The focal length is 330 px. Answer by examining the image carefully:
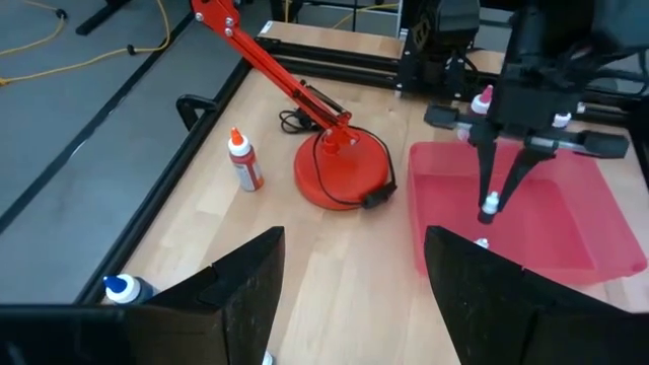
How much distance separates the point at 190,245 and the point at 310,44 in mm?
499

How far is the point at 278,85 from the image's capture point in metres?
0.434

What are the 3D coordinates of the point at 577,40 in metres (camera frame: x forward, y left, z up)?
(0.266, -0.205, 0.120)

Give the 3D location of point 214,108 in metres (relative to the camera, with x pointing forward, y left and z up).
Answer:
(0.584, 0.202, 0.137)

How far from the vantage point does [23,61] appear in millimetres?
2123

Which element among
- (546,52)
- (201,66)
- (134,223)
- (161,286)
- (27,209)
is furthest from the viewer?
(201,66)

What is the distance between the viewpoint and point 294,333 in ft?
1.290

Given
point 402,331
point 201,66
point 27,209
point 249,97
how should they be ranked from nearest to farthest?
point 402,331
point 249,97
point 27,209
point 201,66

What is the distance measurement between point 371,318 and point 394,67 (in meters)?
0.480

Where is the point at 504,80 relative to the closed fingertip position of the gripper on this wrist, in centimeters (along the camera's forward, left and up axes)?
(21.2, -16.5, 12.3)

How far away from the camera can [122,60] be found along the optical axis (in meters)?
2.116

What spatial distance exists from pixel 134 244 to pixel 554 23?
21.50 inches

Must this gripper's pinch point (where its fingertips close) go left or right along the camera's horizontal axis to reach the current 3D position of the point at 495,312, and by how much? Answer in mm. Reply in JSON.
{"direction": "right", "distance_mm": 25}

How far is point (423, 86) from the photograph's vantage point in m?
0.606

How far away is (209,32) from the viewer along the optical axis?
7.452 ft

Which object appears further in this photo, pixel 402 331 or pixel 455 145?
pixel 455 145

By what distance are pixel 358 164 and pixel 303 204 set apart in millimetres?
102

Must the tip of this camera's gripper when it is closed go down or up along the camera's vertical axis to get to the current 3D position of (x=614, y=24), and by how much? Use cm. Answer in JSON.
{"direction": "up", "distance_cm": 13.7}

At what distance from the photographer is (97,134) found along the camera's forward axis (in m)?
1.757

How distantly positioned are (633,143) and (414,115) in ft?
1.217

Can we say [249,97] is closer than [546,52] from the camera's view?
No

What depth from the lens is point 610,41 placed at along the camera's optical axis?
0.242 meters

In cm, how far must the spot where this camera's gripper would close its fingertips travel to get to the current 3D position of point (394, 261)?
35.3

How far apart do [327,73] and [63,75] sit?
86.79 inches

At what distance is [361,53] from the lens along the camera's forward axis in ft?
2.223

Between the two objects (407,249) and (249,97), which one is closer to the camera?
(407,249)

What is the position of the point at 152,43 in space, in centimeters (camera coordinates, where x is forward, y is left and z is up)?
(222.0, 119.4, 97.5)
